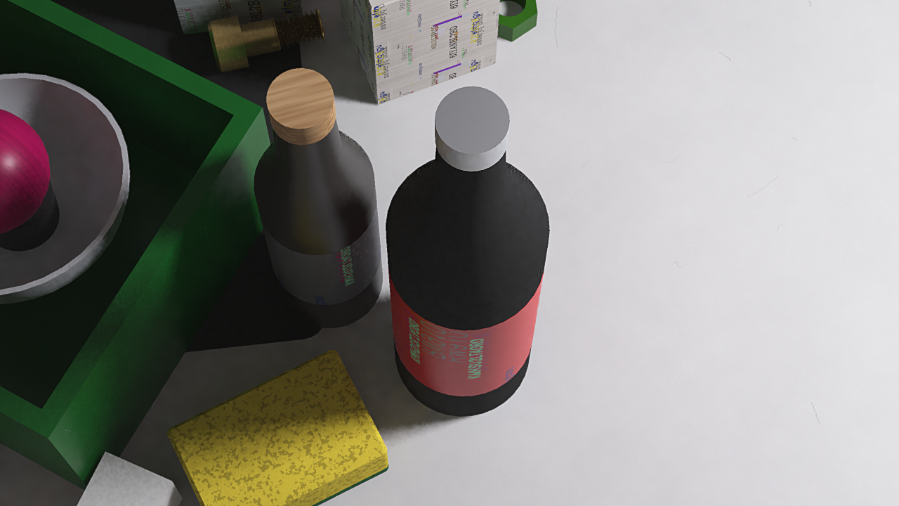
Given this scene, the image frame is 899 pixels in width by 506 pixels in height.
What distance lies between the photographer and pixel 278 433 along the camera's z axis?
0.910 metres

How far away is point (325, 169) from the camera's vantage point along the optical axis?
80.7 centimetres

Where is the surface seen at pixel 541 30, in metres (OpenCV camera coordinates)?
(0.056, -0.135, 1.043)

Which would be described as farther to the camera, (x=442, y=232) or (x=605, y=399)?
(x=605, y=399)

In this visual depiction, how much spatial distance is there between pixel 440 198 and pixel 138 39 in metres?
0.364

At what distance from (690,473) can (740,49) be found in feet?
0.869

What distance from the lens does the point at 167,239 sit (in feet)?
2.824

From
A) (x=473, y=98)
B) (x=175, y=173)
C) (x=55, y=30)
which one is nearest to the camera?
(x=473, y=98)

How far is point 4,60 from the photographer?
3.287ft

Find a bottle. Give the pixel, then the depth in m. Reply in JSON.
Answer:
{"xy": [466, 262], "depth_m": 0.762}

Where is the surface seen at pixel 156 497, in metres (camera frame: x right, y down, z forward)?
(-0.153, 0.128, 0.898)

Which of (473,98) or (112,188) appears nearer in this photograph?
(473,98)

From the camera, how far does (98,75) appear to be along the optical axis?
3.085 ft

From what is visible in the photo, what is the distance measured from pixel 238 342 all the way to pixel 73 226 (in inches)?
4.40

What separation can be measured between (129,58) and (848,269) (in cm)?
42.1

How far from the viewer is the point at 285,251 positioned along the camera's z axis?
2.856 ft

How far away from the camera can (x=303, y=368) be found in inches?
36.34

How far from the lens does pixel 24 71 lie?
1001mm

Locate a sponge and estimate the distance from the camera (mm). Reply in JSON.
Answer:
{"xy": [283, 440], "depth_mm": 908}
